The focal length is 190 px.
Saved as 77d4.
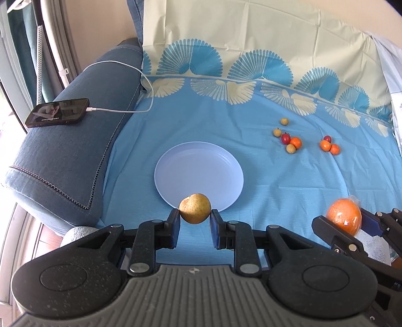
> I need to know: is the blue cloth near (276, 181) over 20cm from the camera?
Yes
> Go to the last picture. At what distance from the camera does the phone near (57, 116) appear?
Roughly 30.3cm
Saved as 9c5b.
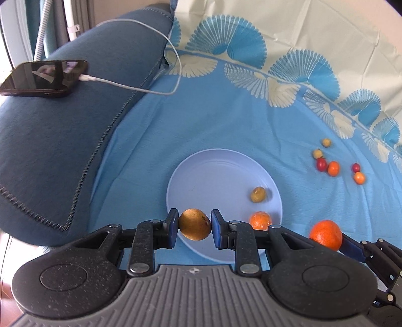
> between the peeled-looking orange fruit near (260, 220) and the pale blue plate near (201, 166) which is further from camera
The pale blue plate
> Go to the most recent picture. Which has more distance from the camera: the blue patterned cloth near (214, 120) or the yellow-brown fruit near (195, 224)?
The blue patterned cloth
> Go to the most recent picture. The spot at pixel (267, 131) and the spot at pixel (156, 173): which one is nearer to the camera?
The spot at pixel (156, 173)
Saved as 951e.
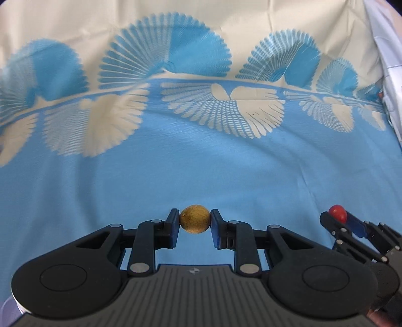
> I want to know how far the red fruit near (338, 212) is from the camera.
Roughly 17.4cm
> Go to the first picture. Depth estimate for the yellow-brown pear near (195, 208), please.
Roughly 13.0cm
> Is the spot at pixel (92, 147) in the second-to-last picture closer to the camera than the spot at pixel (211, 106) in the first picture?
Yes
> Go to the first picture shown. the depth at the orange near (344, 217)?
Roughly 11.3cm
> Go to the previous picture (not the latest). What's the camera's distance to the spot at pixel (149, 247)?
Roughly 7.4cm
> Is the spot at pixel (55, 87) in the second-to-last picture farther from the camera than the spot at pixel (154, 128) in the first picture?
No
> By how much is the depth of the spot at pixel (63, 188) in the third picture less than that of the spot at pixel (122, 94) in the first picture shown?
25.6cm
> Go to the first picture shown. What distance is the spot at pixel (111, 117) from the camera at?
Roughly 43.7cm
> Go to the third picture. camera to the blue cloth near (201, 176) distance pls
Roughly 26.4cm
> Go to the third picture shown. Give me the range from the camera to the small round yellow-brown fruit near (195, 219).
Roughly 13.1cm
